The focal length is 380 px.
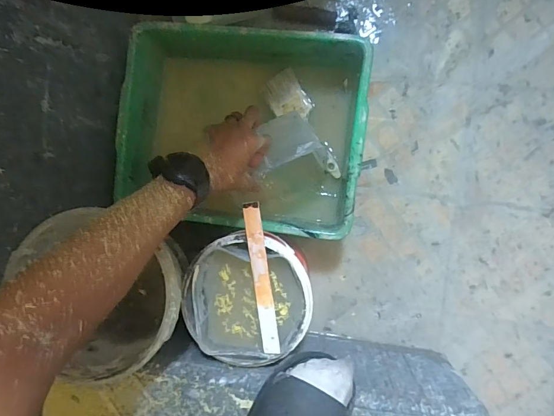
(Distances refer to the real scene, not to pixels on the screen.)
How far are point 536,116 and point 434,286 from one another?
1.111ft

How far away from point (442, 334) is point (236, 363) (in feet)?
1.262

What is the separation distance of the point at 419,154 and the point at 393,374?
37.4 centimetres

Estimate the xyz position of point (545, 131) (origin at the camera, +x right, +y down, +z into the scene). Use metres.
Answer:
(0.456, -0.129, 0.657)

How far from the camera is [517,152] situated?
0.665 meters

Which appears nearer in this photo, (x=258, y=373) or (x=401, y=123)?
(x=258, y=373)

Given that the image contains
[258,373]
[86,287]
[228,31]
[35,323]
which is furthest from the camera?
[228,31]

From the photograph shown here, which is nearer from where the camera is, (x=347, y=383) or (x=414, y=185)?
(x=347, y=383)

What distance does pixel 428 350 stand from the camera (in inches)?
26.95

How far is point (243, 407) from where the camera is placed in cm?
52.0

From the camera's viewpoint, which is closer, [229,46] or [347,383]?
[347,383]

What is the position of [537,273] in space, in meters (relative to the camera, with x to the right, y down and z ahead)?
(0.450, 0.114, 0.665)

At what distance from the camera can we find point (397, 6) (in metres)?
0.682

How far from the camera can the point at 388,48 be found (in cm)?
68.5

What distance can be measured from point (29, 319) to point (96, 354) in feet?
1.030

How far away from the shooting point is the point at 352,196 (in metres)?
0.579

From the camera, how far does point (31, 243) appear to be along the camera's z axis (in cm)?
46.2

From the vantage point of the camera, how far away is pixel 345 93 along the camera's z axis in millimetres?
669

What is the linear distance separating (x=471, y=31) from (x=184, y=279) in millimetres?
636

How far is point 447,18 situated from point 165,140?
1.808ft

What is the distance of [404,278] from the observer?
0.692 metres

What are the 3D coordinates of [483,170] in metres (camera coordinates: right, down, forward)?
(0.361, -0.065, 0.671)

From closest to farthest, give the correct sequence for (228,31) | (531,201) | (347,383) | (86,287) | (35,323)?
(35,323), (86,287), (347,383), (228,31), (531,201)
